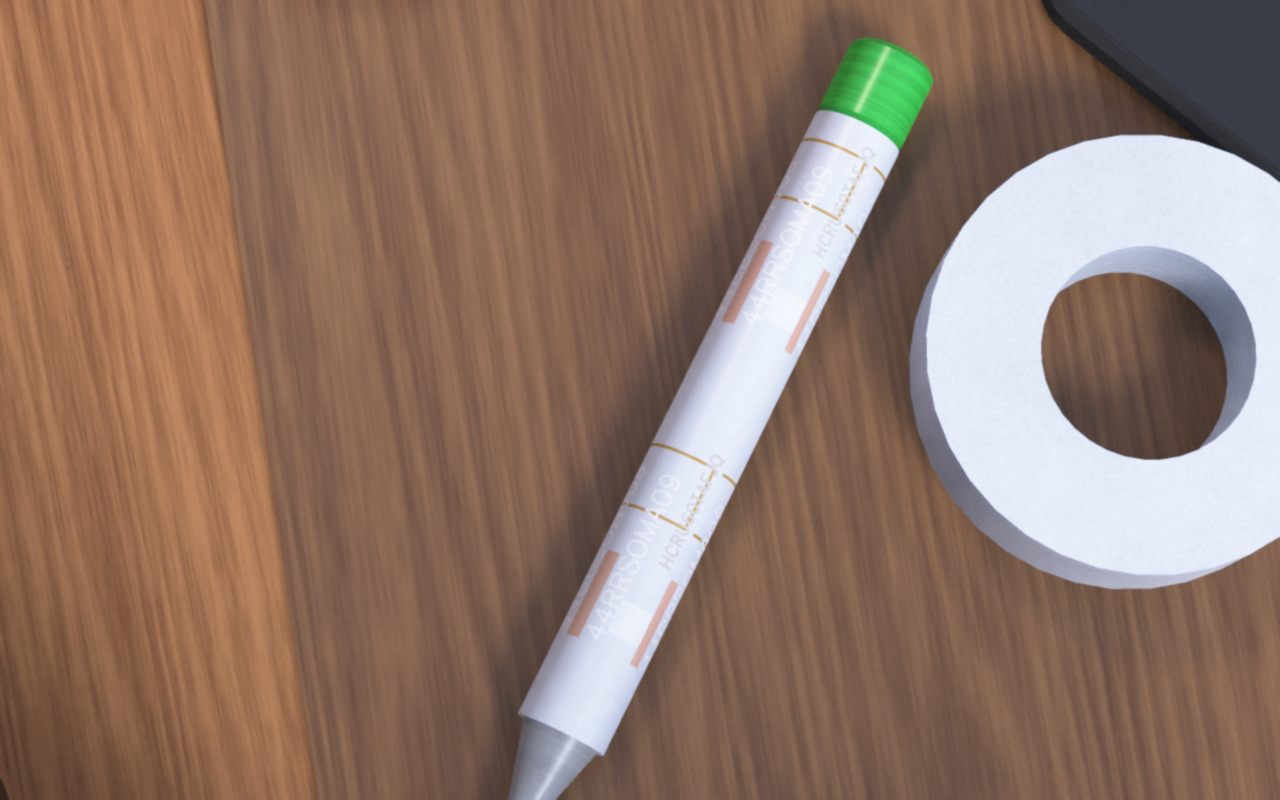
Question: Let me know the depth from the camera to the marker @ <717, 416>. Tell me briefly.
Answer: 19.2 in.

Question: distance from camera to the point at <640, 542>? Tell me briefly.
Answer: Looks like 19.1 in.

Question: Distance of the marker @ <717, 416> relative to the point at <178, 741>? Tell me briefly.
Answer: 3.7 in or so.

